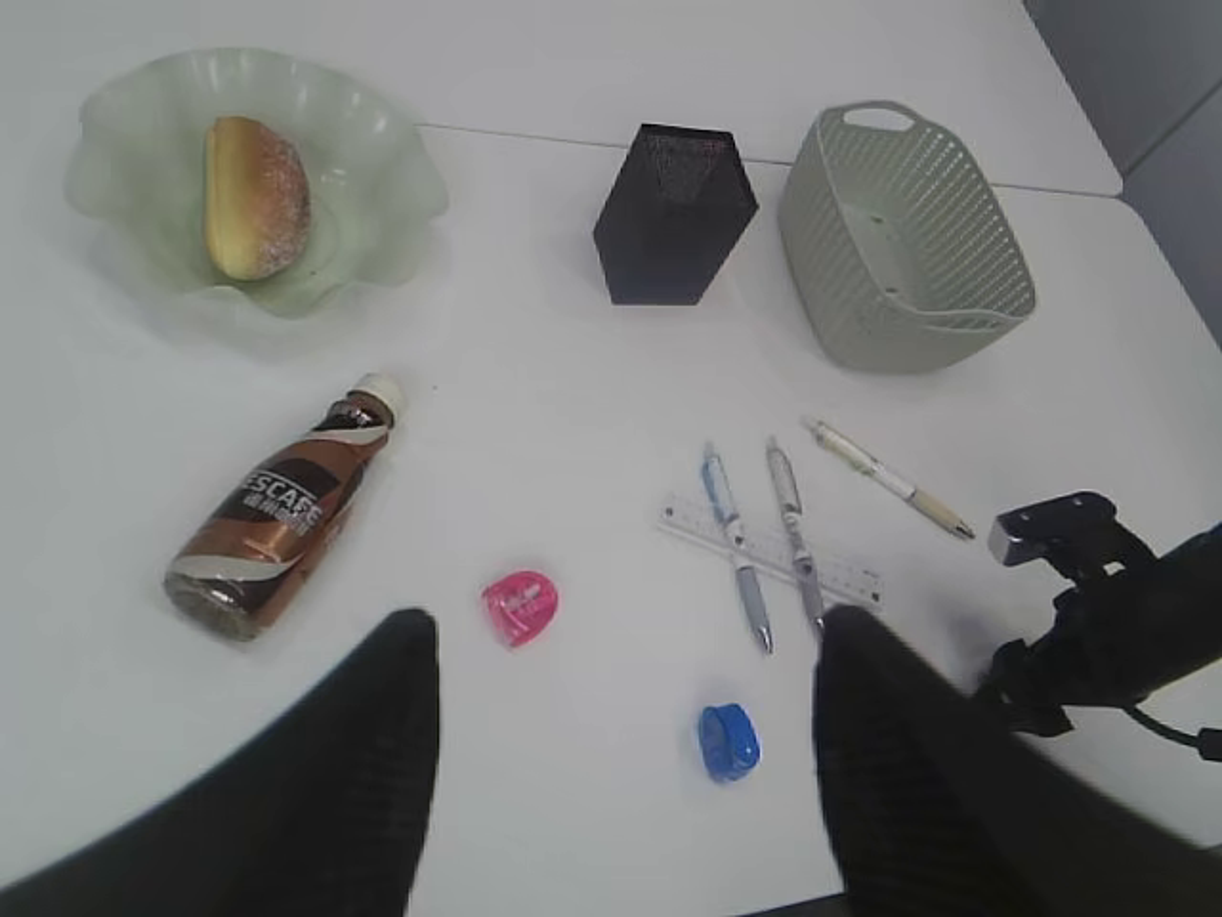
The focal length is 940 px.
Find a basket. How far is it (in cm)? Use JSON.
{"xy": [909, 272], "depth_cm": 81.6}
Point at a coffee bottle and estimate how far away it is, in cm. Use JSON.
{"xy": [264, 539], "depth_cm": 46.5}
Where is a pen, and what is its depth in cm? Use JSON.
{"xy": [837, 444], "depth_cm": 68.3}
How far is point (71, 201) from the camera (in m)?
0.533
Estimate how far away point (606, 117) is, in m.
0.795
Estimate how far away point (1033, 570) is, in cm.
69.0
